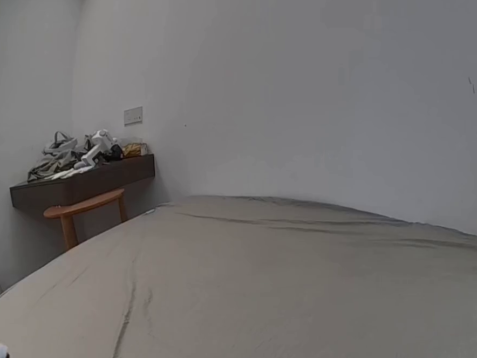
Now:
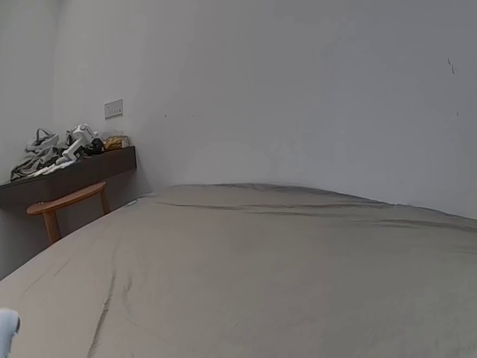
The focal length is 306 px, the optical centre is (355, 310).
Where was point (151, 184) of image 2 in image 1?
[170, 193]
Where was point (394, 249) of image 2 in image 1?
[415, 270]
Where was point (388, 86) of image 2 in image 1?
[409, 104]
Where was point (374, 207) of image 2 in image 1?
[393, 225]
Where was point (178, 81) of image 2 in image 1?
[199, 91]
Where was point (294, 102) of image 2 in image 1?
[315, 117]
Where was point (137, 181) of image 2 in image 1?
[155, 189]
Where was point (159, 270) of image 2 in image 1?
[180, 284]
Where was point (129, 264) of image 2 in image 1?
[149, 276]
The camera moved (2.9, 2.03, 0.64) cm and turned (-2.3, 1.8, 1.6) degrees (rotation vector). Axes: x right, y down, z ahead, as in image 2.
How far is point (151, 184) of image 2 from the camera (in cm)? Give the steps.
In image 1: (170, 193)
Lens distortion: too large to triangulate
Depth by eye ≈ 141.8 cm
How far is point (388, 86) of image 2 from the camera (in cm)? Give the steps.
In image 1: (409, 104)
Lens distortion: too large to triangulate
Depth by eye ≈ 103.3 cm
